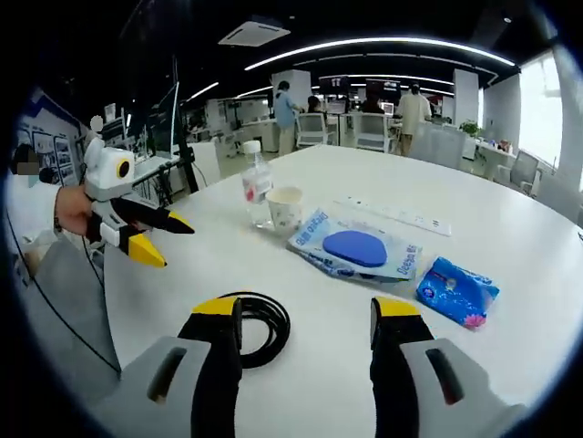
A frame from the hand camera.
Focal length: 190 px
**Question:** Which would the camera see as farther away: the blue-and-white pack @ <402, 255> or the paper cup @ <284, 200>?
**Answer:** the paper cup

**Question:** wondering how long the paper cup @ <284, 200> is
I need it in mm.
**Answer:** 89 millimeters

**Question:** Width of the paper cup @ <284, 200> please. I need it in mm.
**Answer:** 53 millimeters

